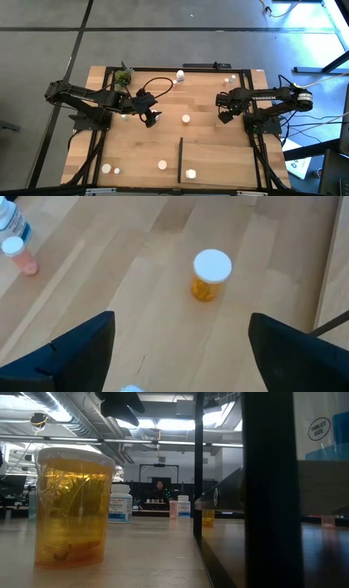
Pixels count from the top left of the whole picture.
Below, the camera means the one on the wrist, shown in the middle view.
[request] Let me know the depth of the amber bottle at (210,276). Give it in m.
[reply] 0.309 m
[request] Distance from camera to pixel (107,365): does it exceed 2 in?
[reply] yep
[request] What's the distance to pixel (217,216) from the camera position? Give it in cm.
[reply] 43.7 cm
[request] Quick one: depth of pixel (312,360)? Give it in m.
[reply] 0.072 m
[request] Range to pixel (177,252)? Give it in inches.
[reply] 15.8 in
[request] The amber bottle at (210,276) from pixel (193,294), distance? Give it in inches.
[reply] 2.5 in
